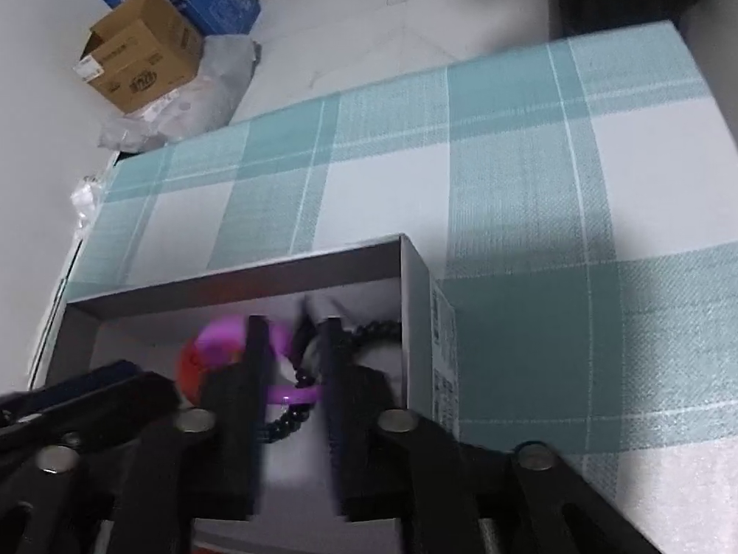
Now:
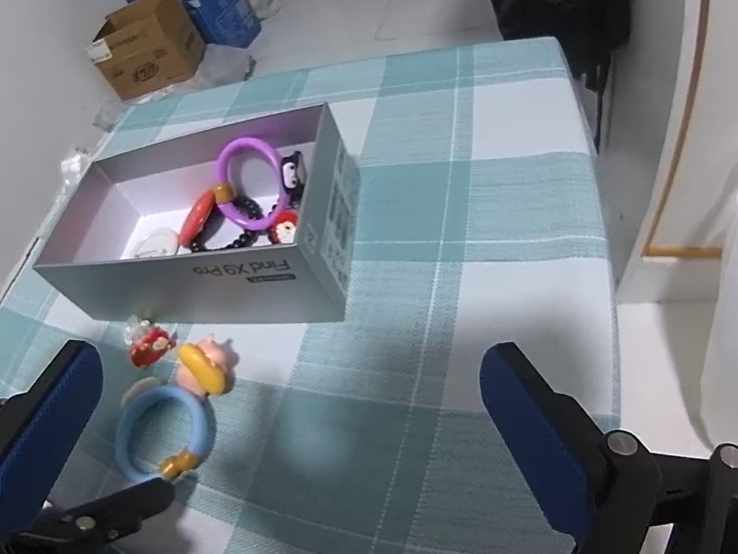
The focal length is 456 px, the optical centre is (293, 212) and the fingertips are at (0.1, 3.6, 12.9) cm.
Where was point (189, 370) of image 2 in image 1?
out of view
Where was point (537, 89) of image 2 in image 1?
[678, 120]
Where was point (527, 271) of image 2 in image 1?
[702, 457]
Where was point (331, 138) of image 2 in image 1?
[421, 293]
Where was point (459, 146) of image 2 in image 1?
[594, 235]
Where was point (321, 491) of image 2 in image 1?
out of view
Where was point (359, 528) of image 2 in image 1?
out of view
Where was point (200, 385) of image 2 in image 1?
out of view
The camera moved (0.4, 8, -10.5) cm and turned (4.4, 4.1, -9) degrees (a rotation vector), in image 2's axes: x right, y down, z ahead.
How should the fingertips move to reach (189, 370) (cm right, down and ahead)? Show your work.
Same point in image 1: out of view, so can't triangulate
Depth ~ 20.9 cm
Right of the camera ~ -5.1 cm
Down from the camera ~ 7.7 cm
From the fingertips = (right, down, depth) - fingertips = (-5.1, 7.7, 20.9) - (0.1, 3.6, 12.9) = (-5.2, 4.1, 8.0) cm
Is that point where the fingertips would close? no
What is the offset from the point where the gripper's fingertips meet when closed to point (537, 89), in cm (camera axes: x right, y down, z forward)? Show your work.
Same point in image 1: (678, 120)
Lens distortion: too large to triangulate
Depth ~ 26.7 cm
Right of the camera ~ 16.4 cm
Down from the camera ~ -8.3 cm
From the fingertips = (right, down, depth) - fingertips = (16.4, -8.3, 26.7) - (0.1, 3.6, 12.9) = (16.3, -11.9, 13.8) cm
Is that point where the fingertips would close? no
